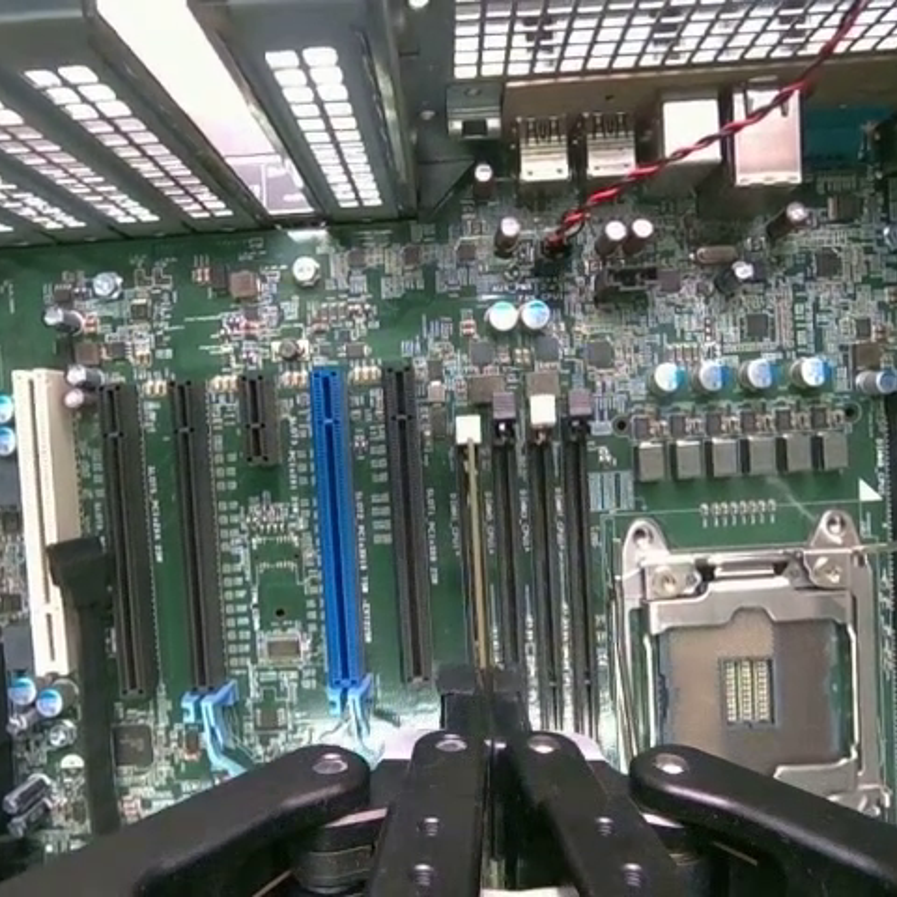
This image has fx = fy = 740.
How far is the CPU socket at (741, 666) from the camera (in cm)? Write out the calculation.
Physical size: about 7.8 cm
Opposite edges: (617, 672), (876, 661)
Apparent size = sqrt((876 - 617)^2 + (672 - 661)^2) = 259 px
Distance = focal length * physical size / apparent size = 740 * 7.8 / 259 = 22.3 cm
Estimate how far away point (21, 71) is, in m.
0.120
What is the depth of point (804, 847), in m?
0.084
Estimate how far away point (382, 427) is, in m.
0.217
